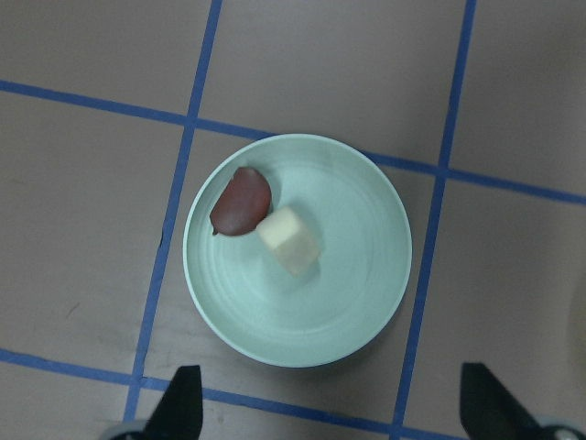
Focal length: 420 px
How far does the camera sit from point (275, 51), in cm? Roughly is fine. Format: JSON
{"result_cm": 40}
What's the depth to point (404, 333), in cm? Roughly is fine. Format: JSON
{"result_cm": 39}
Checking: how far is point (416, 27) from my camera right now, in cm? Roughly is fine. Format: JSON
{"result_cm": 41}
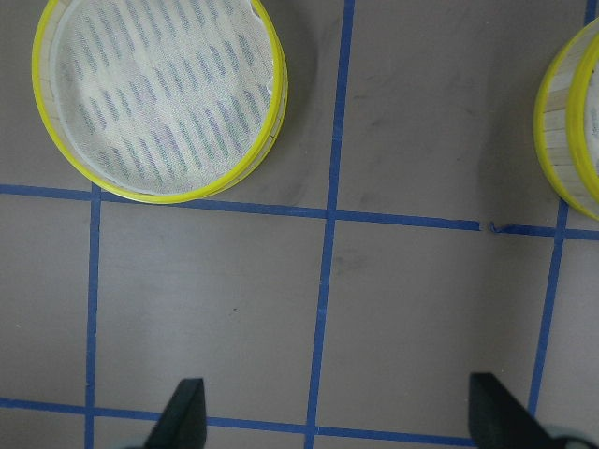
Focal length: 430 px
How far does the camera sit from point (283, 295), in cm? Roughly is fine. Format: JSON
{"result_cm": 46}
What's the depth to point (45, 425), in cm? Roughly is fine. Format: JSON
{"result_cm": 48}
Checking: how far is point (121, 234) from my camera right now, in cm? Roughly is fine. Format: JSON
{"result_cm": 45}
